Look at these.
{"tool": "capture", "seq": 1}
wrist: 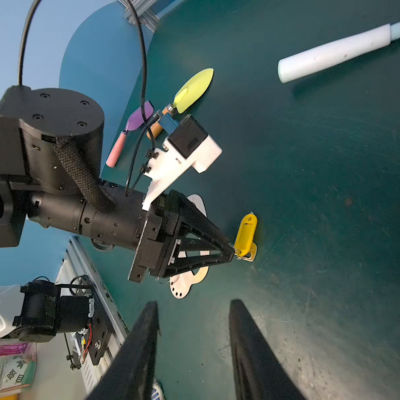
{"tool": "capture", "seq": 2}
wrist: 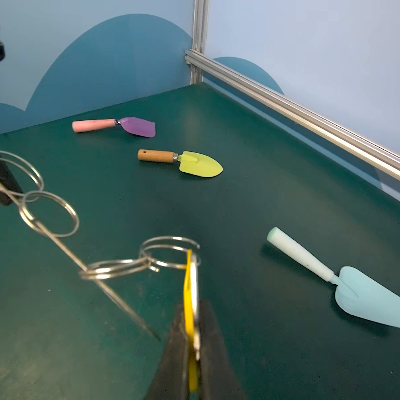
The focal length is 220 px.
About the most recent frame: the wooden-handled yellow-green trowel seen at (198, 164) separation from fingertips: 40 cm
